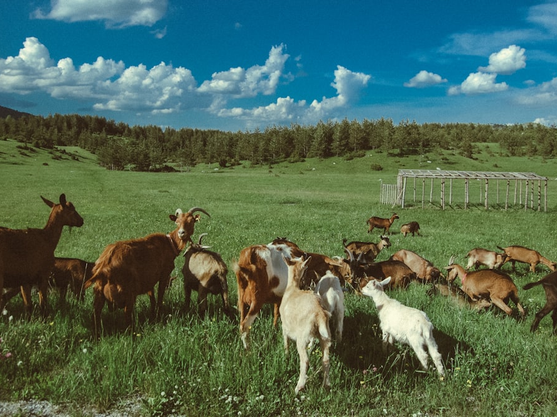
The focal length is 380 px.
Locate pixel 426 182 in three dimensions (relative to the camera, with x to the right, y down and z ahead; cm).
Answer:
(2747, -476, 7055)

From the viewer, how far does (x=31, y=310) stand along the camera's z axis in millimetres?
7042

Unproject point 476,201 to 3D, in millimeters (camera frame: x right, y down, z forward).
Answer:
(23284, -804, 44609)

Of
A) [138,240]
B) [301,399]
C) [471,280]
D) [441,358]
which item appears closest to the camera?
[301,399]

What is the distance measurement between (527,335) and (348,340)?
3310mm

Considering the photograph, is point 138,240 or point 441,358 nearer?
point 441,358

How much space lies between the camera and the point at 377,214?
96.3 feet

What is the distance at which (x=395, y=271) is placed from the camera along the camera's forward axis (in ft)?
34.1

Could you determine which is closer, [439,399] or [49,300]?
[439,399]

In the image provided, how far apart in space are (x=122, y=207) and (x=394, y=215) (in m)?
20.6

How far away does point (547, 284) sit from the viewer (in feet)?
25.2

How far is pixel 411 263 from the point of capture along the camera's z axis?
11.7m

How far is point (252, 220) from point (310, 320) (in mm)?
19287

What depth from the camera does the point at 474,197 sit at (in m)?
50.2

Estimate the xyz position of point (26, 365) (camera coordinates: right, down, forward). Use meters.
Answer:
(-3.51, 2.20, 5.34)

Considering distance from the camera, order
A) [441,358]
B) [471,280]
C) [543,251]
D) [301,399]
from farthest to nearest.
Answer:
[543,251] > [471,280] > [441,358] > [301,399]

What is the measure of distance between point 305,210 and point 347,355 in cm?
2447

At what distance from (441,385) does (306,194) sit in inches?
1640

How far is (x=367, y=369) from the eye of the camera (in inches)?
217

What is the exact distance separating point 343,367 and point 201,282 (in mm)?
3436

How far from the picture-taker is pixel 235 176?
7682 centimetres

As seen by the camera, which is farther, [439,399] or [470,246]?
[470,246]

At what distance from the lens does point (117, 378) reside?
5149 mm
